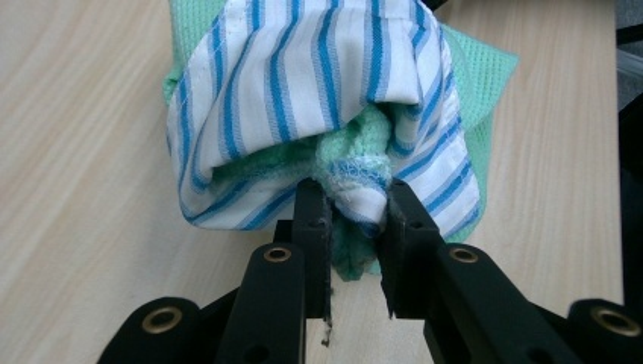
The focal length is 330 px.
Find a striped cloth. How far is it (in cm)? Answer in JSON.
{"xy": [319, 91], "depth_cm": 8.5}
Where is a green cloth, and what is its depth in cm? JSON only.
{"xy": [487, 84], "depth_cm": 13.1}
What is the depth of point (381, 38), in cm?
8.3
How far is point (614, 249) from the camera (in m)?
0.188
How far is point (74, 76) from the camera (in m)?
0.181
